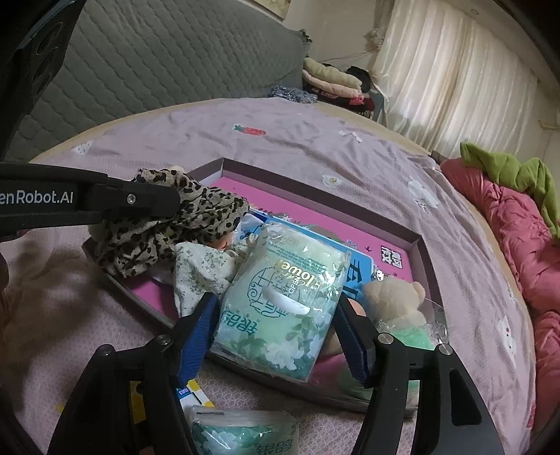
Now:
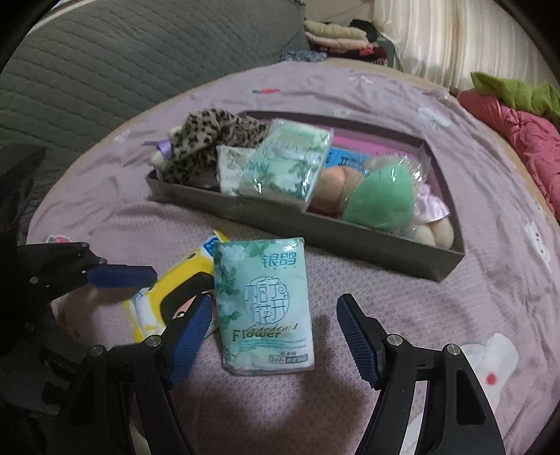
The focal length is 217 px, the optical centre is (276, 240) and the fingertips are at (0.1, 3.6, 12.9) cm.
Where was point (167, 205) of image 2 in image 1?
[107, 296]
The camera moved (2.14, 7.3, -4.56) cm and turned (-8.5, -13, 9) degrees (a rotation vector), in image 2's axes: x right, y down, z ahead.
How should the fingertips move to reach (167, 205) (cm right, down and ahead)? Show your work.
Match in image 1: (107, 296)
Lens distortion: too large to triangulate
Depth ≈ 19.6 cm
Right of the camera ≈ -10.9 cm
Down from the camera ≈ -3.5 cm
Offset = (right, down, depth) - fingertips = (-10.9, -3.5, 19.6) - (0.1, 3.6, 12.9) = (-11.0, -7.1, 6.7) cm
Between the fingers? no
